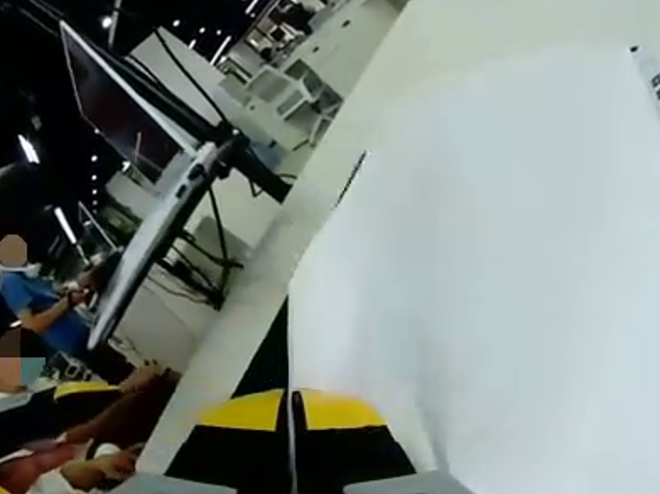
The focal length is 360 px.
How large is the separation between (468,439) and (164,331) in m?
1.541

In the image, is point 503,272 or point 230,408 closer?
point 230,408

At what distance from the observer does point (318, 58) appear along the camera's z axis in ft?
8.078

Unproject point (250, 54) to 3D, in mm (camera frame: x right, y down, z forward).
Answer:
(-1124, -2909, 4729)

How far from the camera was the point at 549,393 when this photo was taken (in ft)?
0.342

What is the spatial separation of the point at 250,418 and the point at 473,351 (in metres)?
0.099

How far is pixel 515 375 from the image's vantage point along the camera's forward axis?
0.396ft

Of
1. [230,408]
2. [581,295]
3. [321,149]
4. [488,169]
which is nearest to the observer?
[230,408]

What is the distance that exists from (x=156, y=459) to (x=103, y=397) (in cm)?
18.7

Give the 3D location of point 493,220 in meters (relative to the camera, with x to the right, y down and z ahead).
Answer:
(0.090, -0.014, 0.180)

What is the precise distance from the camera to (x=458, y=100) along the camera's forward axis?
297 millimetres

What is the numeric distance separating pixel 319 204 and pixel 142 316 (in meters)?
1.337

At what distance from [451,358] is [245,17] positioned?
570.8cm

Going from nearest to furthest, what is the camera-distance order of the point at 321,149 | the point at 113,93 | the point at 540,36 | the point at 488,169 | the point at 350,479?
1. the point at 350,479
2. the point at 488,169
3. the point at 540,36
4. the point at 113,93
5. the point at 321,149

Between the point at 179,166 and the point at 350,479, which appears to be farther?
the point at 179,166

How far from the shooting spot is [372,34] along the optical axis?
2.146 metres

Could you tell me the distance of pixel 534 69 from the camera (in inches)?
8.97

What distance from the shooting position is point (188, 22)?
168.02 inches

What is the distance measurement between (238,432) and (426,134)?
286mm

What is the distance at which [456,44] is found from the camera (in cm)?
38.0

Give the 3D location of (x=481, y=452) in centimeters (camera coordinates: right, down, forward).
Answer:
(5.9, 7.6, 10.9)

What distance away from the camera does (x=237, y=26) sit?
177.35 inches

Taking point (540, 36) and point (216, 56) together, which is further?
point (216, 56)
